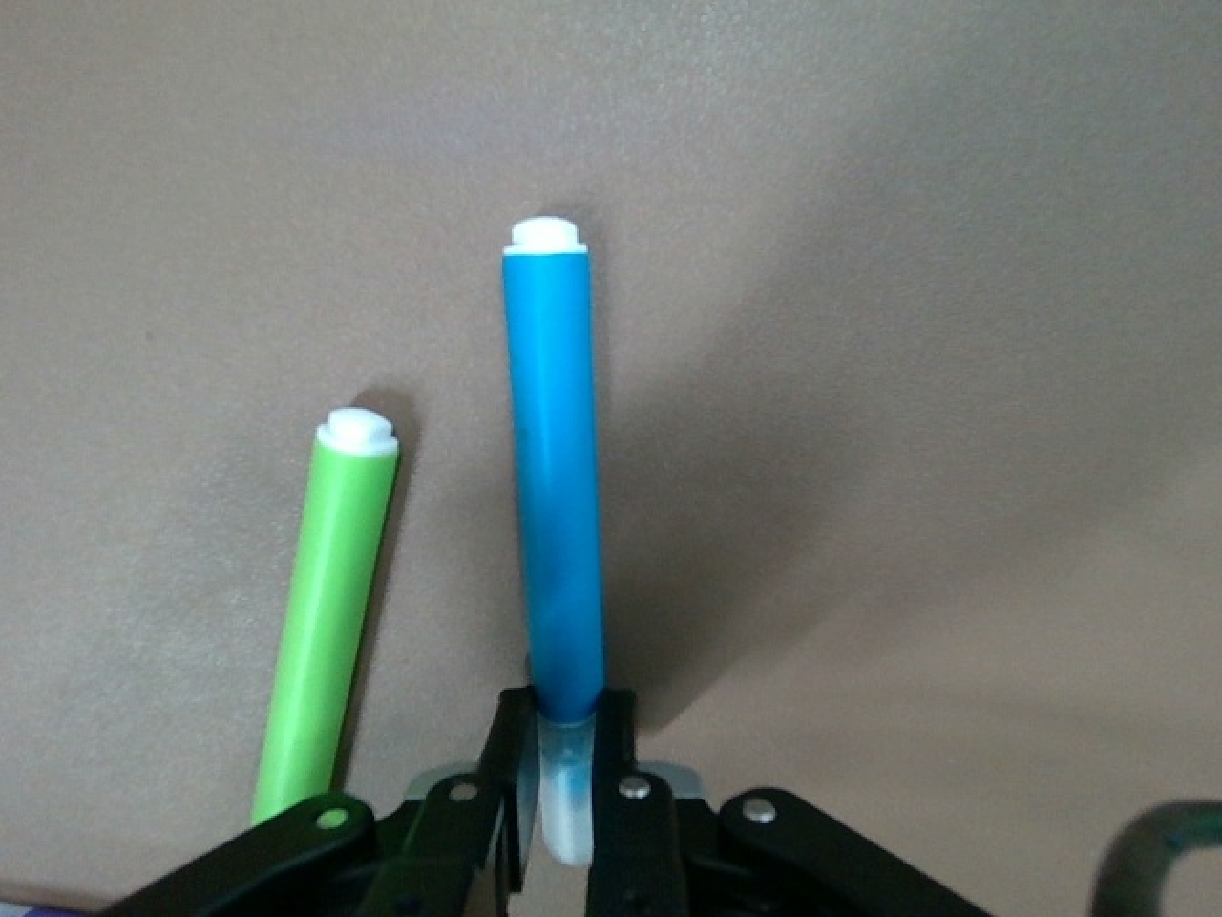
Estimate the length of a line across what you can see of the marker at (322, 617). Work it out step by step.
Actual size ≈ 1.4 cm
Endpoints: (287, 612), (361, 624)
Size in pixels = √((361 − 287)² + (624 − 612)²) = 75 px
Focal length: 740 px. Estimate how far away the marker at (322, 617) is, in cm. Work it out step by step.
Distance = focal length × actual size / size in pixels = 740 × 1.4 / 75 = 13.8 cm
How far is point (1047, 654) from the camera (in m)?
0.16
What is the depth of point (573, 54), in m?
0.13
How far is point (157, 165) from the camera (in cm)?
13.3
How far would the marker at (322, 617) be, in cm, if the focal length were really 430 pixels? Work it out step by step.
Distance = focal length × actual size / size in pixels = 430 × 1.4 / 75 = 8.0 cm
